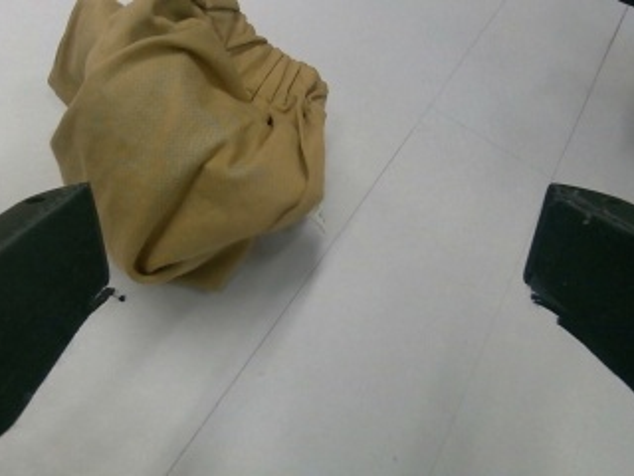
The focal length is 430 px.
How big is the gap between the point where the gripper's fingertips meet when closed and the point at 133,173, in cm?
7.3

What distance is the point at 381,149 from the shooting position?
0.887 feet

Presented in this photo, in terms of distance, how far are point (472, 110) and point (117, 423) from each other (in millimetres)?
285

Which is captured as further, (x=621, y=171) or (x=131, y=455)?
(x=621, y=171)

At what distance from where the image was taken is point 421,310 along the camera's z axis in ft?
0.74

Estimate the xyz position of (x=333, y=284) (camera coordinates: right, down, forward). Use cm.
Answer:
(0.8, 2.4, 22.1)

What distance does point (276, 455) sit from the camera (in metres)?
0.18

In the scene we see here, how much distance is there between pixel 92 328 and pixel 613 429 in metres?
0.25

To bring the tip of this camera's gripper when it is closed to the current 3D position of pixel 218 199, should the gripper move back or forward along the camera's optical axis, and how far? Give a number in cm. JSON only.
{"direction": "forward", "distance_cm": 4.3}

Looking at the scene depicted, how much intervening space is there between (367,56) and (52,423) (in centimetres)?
28.7

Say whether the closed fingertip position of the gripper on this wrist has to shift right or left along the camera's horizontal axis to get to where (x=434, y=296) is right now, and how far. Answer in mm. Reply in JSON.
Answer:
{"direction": "right", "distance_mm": 65}

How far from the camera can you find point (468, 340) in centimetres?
22.3

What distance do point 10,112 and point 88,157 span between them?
0.13m

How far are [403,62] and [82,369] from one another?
0.921 feet

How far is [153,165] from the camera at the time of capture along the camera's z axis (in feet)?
0.47

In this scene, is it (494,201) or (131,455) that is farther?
(494,201)

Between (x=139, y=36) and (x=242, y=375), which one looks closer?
(x=139, y=36)

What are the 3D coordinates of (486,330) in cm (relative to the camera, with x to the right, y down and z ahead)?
(8.7, 4.7, 22.7)

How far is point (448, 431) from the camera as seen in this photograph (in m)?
0.20

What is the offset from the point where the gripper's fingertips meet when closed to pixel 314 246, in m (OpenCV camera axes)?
(0.001, 0.009, 0.121)

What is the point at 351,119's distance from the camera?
27.7 cm

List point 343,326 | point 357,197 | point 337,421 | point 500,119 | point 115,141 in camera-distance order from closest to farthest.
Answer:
point 115,141 → point 337,421 → point 343,326 → point 357,197 → point 500,119

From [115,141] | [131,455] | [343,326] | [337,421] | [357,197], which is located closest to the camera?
[115,141]

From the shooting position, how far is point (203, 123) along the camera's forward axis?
14.9cm

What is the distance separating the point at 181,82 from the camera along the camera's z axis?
0.15m

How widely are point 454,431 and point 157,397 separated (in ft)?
0.44

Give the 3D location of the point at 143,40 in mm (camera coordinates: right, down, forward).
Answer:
(-62, -70, 148)
